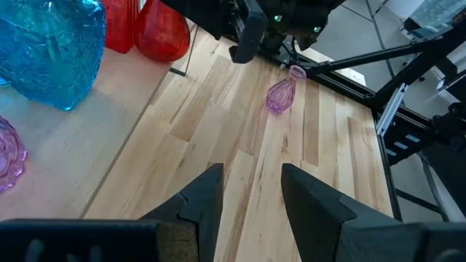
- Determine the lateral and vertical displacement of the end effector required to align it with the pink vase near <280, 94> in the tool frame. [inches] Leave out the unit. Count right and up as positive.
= [3.5, -1.6]
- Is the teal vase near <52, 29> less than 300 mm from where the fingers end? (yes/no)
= Yes.
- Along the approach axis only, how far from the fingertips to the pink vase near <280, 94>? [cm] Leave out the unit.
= 41.9
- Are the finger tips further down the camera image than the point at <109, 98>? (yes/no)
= Yes.
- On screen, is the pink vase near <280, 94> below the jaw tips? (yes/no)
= No.
